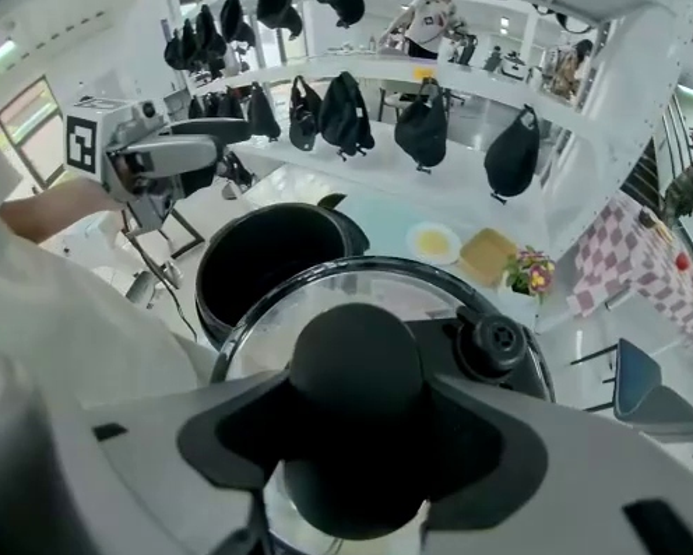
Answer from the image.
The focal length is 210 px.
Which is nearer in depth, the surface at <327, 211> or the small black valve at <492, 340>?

The small black valve at <492, 340>.

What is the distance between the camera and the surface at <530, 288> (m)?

0.341 m.

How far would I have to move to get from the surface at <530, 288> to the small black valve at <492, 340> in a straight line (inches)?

14.5 in.

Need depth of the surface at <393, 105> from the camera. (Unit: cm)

126.3 cm.

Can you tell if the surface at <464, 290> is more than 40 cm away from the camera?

No.

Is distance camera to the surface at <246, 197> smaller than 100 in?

Yes.

